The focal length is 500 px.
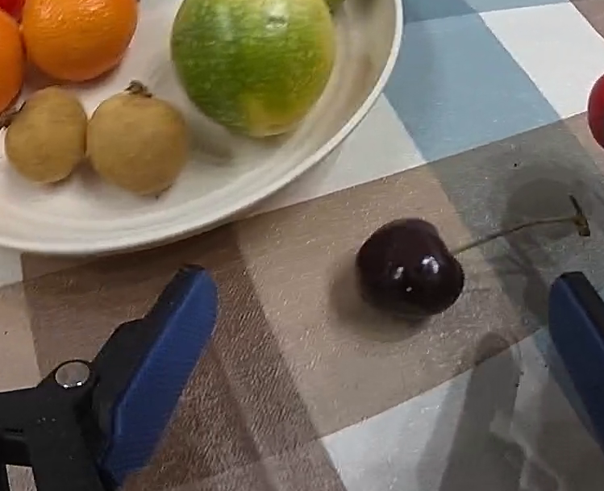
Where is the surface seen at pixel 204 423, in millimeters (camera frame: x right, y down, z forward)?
(-25, 45, 118)

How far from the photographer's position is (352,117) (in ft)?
0.41

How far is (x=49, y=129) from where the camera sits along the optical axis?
0.402ft

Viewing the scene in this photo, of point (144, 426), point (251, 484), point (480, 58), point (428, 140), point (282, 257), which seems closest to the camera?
point (144, 426)

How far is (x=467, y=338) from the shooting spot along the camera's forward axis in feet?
0.43

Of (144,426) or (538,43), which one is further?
(538,43)

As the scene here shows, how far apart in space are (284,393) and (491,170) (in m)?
0.10

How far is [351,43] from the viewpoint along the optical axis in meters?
0.16

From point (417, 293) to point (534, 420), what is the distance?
0.05 meters

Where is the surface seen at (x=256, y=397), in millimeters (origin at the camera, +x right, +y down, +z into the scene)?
(-12, 39, 122)

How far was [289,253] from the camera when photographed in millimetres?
140

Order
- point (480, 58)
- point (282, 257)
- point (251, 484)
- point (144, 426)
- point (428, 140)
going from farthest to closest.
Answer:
1. point (480, 58)
2. point (428, 140)
3. point (282, 257)
4. point (251, 484)
5. point (144, 426)

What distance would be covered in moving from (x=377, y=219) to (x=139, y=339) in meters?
0.08

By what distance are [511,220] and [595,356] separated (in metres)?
0.08

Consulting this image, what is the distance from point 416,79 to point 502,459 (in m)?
0.13

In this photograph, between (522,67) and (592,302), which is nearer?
(592,302)

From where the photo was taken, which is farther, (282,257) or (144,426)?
(282,257)

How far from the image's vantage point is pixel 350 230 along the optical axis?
14.4cm

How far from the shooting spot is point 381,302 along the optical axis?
4.78 inches

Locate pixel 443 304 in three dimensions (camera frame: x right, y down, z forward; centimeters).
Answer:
(3.4, 1.5, 12.0)

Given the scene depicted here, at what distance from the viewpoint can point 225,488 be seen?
0.367 ft

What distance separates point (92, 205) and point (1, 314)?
44mm

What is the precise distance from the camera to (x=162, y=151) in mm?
125
